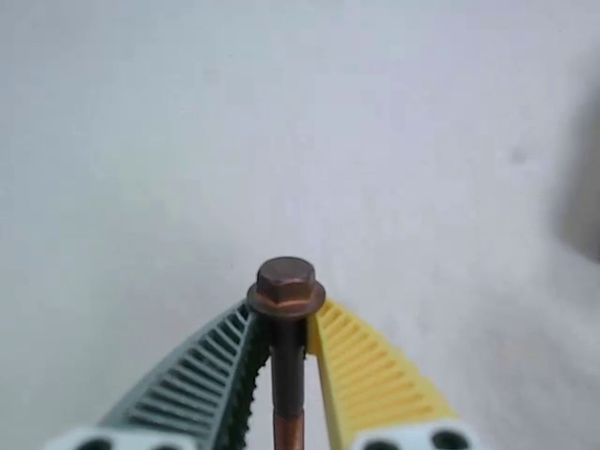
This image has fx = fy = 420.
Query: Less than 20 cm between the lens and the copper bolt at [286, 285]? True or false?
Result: True.
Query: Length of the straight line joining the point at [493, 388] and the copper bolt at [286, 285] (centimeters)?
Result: 14.6
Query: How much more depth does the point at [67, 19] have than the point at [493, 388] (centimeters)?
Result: 18.9
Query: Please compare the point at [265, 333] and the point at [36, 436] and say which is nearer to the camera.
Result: point at [265, 333]
